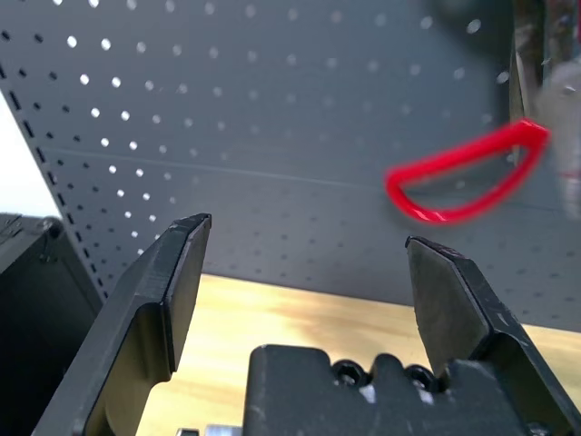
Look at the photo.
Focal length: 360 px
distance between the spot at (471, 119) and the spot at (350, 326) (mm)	180
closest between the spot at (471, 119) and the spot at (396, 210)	spot at (471, 119)
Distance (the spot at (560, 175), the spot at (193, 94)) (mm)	228
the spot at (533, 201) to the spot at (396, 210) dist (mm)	84
